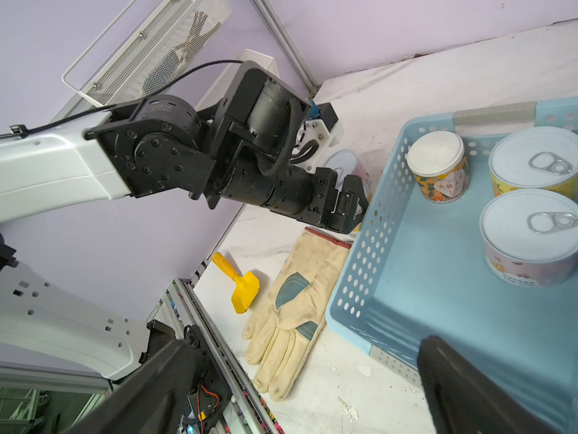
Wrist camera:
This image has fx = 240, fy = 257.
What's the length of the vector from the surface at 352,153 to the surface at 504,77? approx 266 mm
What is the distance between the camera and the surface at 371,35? Close to 562 mm.
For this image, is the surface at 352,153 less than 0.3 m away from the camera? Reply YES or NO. NO
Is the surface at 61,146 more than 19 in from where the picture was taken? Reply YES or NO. NO
